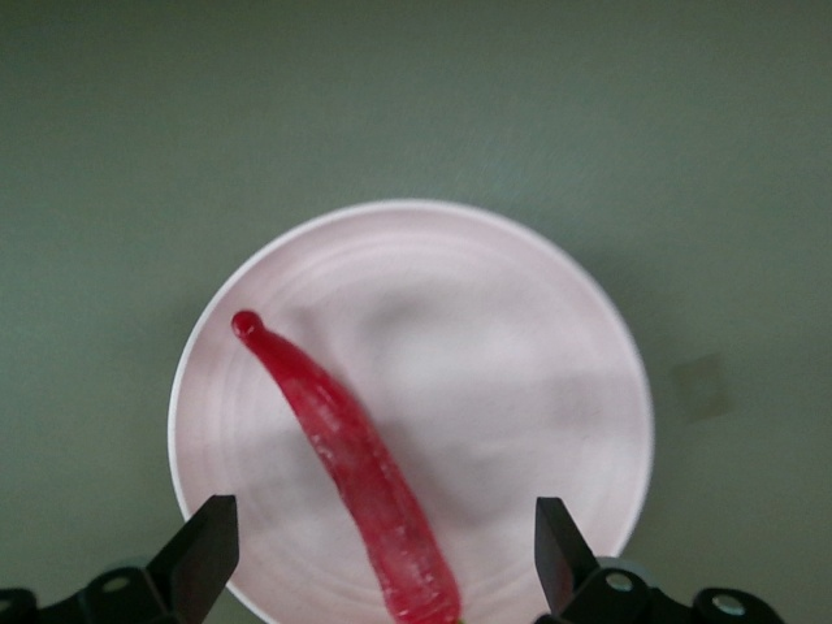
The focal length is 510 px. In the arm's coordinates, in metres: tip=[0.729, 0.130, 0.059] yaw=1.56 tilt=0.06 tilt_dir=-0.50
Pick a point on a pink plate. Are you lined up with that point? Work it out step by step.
Pink plate: at (520, 326)
Going straight down, the gripper lands at: (401, 435)
Error right in the image ≈ 0.052 m
Error up in the image ≈ 0.050 m
Image right, in the arm's axes = (cos(yaw), sin(yaw)) = (cos(1.56), sin(1.56)) = (0.011, 1.000)
Image up, in the arm's axes = (-sin(yaw), cos(yaw)) = (-1.000, 0.011)
Move = error right * image right + error up * image up = 0.052 * (0.011, 1.000) + 0.050 * (-1.000, 0.011) = (-0.049, 0.053) m
Goal = tip + move = (0.729, 0.130) + (-0.049, 0.053) = (0.680, 0.183) m
Length of the move = sqrt((-0.049)^2 + 0.053^2) = 0.072 m
Lined up (within 0.02 m)? 0.072 >= 0.02, so no
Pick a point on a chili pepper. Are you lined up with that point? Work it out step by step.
Chili pepper: at (352, 469)
Going straight down, the gripper lands at: (401, 435)
Error right in the image ≈ -0.019 m
Error up in the image ≈ -0.005 m
Image right, in the arm's axes = (cos(yaw), sin(yaw)) = (cos(1.56), sin(1.56)) = (0.011, 1.000)
Image up, in the arm's axes = (-sin(yaw), cos(yaw)) = (-1.000, 0.011)
Move = error right * image right + error up * image up = -0.019 * (0.011, 1.000) + (-0.005) * (-1.000, 0.011) = (0.005, -0.019) m
Goal = tip + move = (0.729, 0.130) + (0.005, -0.019) = (0.734, 0.111) m
Length of the move = sqrt(0.005^2 + (-0.019)^2) = 0.01965 m
Lined up (within 0.02 m)? 0.01965 < 0.02, so yes
